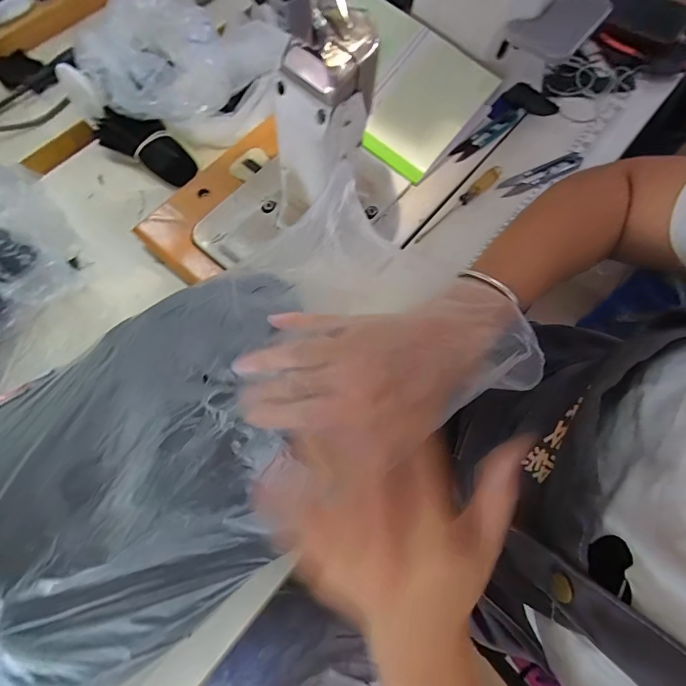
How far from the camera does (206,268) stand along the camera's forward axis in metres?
0.399

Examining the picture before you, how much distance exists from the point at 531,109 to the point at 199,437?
517 mm

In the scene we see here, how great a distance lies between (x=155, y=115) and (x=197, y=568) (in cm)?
45.1

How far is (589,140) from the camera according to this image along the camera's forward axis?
0.446 metres

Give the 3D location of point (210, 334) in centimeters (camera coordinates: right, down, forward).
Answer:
(-10.0, -0.7, 29.6)

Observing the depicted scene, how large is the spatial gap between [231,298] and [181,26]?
1.300 feet

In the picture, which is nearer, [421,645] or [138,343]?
[421,645]

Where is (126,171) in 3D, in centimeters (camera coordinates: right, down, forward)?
(-26.6, -21.1, 47.7)

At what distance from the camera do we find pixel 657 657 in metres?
0.173

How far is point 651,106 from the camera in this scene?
47.2cm

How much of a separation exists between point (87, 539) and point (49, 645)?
2.31 inches

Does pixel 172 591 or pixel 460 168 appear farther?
pixel 460 168

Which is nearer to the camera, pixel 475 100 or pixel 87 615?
pixel 87 615

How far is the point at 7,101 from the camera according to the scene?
520mm

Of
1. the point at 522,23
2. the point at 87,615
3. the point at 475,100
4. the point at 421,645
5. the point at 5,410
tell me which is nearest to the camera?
the point at 421,645

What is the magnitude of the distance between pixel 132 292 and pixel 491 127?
454mm

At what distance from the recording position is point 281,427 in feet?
0.833

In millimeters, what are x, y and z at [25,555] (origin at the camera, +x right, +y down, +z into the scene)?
(-197, 132, 241)

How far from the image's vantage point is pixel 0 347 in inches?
14.69

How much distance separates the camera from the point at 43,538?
0.246 m

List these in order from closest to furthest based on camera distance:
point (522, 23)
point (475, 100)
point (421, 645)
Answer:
point (421, 645)
point (522, 23)
point (475, 100)

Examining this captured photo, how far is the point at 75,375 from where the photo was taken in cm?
30.5

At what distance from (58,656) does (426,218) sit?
1.510ft
